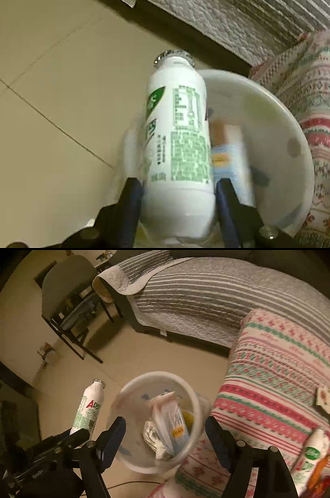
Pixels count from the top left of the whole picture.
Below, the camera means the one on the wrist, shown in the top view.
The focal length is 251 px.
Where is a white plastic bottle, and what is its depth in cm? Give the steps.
Position in the image: (176, 153)
Edges: (144, 146), (210, 145)
Apparent size = √((210 − 144)² + (146 − 145)²) = 66 px
Real size ≈ 3.3 cm
Distance from the camera = focal length × real size ÷ apparent size = 251 × 3.3 ÷ 66 = 12.5 cm
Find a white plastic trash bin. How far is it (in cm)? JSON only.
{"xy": [290, 128], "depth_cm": 24.8}
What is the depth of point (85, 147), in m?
0.48
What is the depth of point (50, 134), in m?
0.47
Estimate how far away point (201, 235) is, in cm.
10.5
